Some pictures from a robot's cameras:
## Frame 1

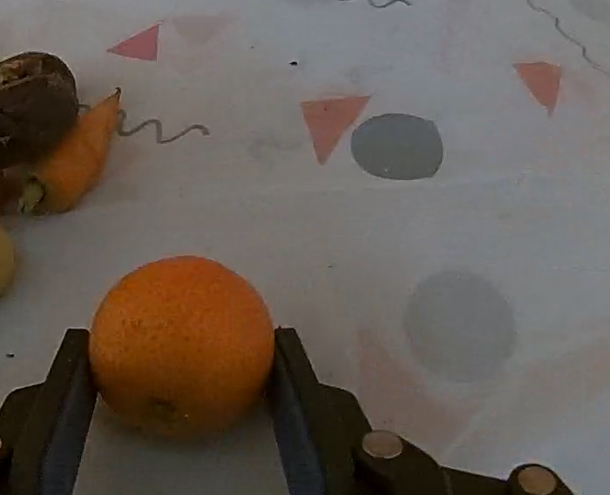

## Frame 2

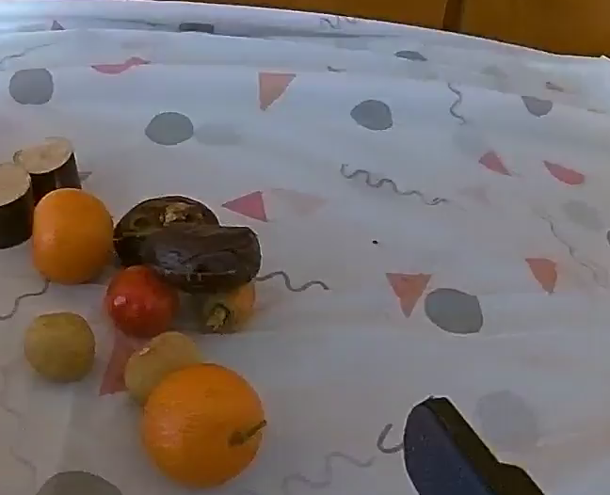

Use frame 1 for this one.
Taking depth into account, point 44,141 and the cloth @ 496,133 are 14cm apart.
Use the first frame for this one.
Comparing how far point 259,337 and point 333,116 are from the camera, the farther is point 333,116.
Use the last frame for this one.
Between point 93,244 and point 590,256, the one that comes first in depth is point 93,244.
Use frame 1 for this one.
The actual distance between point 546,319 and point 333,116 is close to 9cm.
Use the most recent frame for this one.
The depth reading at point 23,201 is 24cm.
